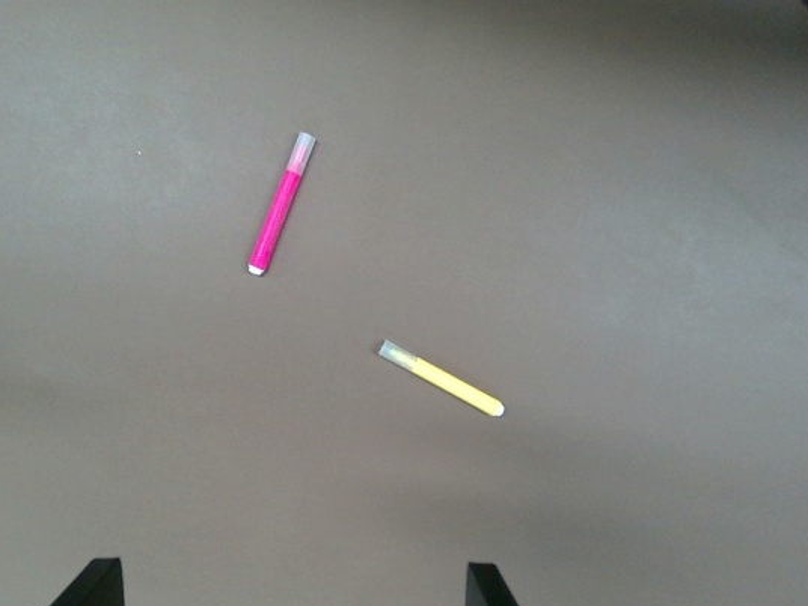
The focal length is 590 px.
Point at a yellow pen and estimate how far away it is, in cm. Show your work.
Location: (398, 355)
Opposite edges: (381, 346), (503, 413)
Span in the image = √((503 − 381)² + (413 − 346)²) = 139 px
Physical span ≈ 13.5 cm
Distance = focal length × physical span / span in the image = 590 × 13.5 / 139 = 57.3 cm
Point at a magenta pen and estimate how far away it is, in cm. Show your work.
Location: (291, 180)
Opposite edges: (255, 273), (307, 135)
Span in the image = √((307 − 255)² + (273 − 135)²) = 147 px
Physical span ≈ 13.4 cm
Distance = focal length × physical span / span in the image = 590 × 13.4 / 147 = 53.8 cm
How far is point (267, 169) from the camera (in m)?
0.537
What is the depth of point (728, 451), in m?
0.576
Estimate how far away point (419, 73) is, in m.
0.522
